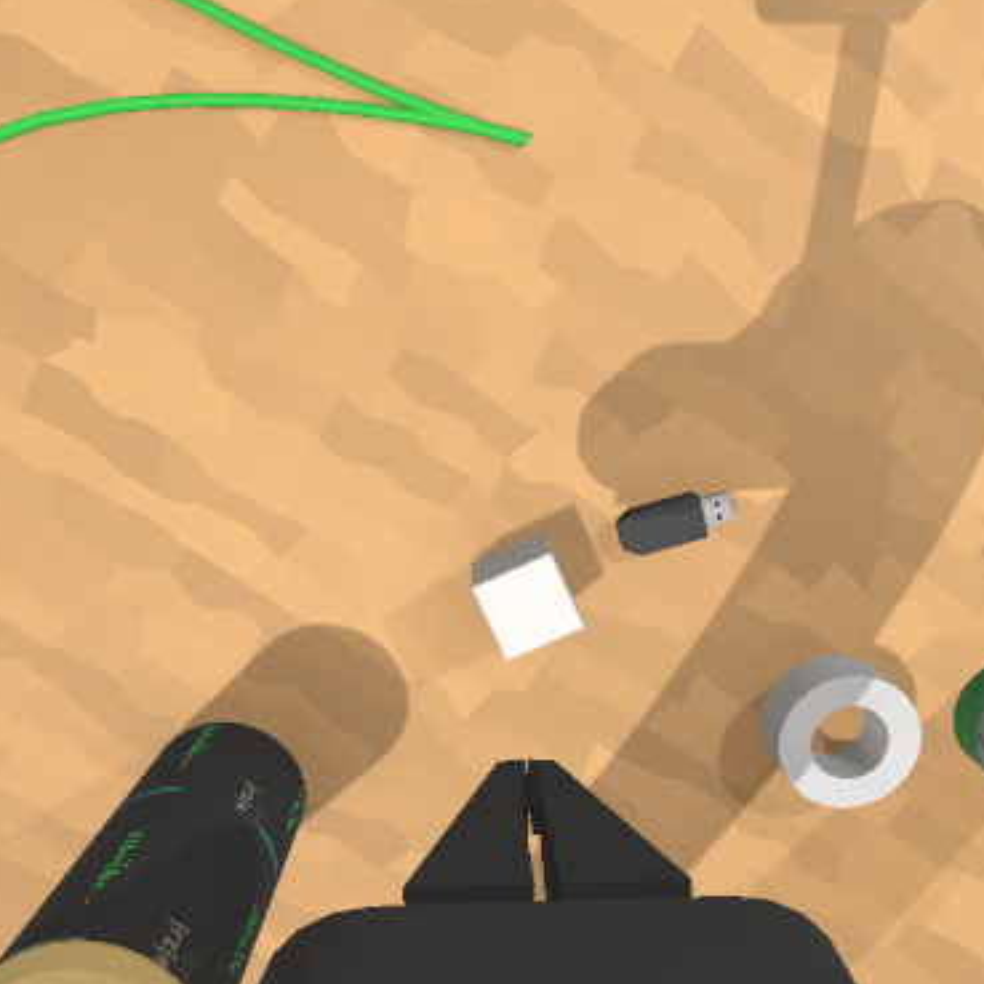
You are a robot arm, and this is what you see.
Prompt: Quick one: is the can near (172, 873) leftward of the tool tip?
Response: yes

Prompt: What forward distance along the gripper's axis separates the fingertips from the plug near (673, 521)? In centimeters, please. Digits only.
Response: 11.4

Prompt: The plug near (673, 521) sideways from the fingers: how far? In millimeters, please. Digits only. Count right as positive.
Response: 65

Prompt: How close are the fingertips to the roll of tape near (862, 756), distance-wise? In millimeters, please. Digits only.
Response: 198

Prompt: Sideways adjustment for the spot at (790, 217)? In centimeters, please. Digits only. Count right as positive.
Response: 10.7

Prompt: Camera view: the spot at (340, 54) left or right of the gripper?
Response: left

